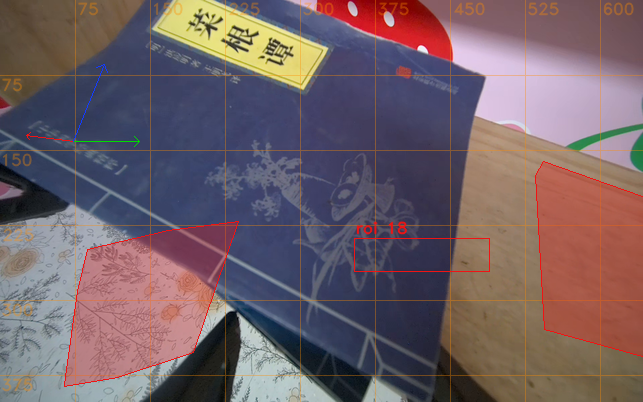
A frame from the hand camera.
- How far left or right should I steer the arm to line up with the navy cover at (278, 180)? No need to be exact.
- 17 mm left
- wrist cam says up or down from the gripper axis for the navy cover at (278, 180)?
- up
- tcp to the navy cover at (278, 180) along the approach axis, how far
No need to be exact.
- 23 mm
